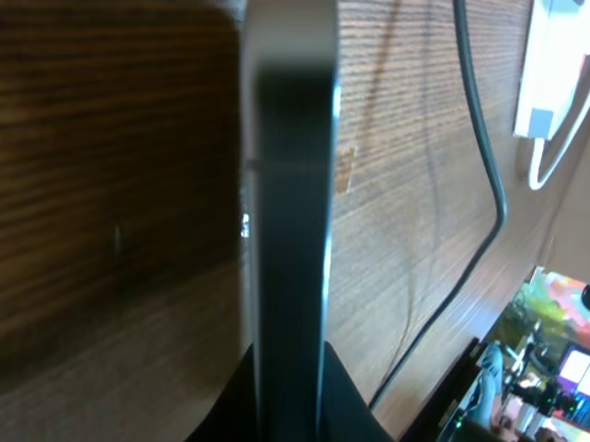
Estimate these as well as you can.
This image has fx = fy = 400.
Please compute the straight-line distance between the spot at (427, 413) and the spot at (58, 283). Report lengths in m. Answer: I'd say 0.484 m.
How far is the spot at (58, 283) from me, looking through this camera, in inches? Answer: The depth is 3.2 in.
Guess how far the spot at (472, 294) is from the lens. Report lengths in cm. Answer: I'd say 41.3 cm.
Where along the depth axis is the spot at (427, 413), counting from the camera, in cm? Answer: I'd estimate 46.4 cm.
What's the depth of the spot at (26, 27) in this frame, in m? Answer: Its depth is about 0.062 m.
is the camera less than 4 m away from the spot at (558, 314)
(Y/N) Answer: Y
